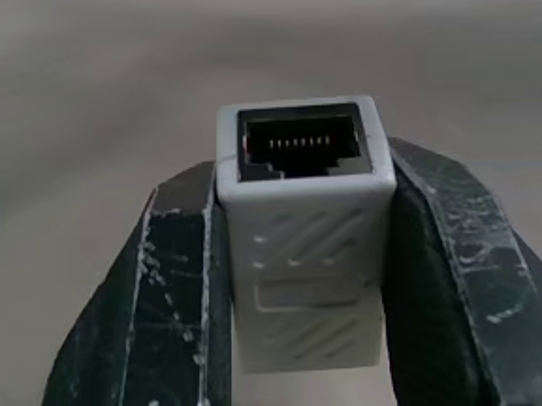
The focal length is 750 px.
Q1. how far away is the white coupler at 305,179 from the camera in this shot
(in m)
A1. around 0.083 m

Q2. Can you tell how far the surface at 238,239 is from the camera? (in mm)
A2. around 86 mm

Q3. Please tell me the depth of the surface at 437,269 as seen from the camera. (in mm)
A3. around 71 mm

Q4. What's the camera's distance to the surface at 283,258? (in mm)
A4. around 89 mm

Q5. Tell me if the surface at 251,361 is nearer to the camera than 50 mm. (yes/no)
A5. no

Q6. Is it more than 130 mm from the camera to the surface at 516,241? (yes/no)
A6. no

